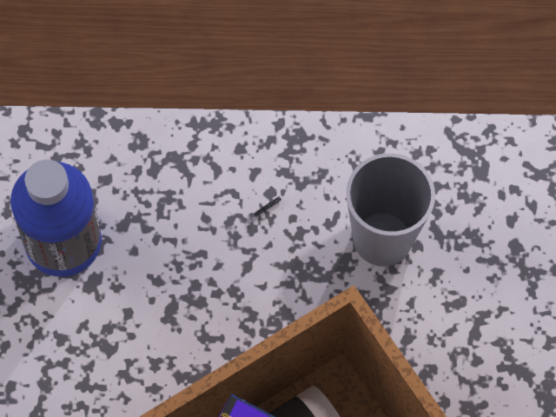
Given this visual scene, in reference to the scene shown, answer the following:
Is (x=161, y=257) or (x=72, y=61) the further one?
(x=72, y=61)

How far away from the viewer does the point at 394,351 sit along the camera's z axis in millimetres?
1251

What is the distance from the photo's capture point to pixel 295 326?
125.7 cm

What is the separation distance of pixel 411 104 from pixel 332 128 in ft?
3.183

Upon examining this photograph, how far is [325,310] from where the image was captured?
126.2cm

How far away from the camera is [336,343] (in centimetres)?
133.8

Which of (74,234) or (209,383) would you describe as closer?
(209,383)

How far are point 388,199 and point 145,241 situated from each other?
191mm

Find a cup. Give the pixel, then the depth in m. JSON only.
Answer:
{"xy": [388, 207], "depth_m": 1.405}

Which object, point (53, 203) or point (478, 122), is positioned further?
point (478, 122)

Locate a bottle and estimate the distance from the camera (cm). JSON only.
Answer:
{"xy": [56, 218], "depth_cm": 131.0}

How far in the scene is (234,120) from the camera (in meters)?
1.448

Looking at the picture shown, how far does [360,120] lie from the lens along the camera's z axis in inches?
57.05

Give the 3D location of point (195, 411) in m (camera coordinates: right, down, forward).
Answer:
(-0.058, 0.141, 1.266)

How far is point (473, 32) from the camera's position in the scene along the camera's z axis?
244.6 cm

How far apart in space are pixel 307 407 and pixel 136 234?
21.1 cm

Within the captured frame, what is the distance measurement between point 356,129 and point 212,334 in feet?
0.674

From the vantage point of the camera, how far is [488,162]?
143.7 centimetres

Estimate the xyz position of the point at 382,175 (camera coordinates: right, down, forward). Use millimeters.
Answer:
(79, -25, 1362)
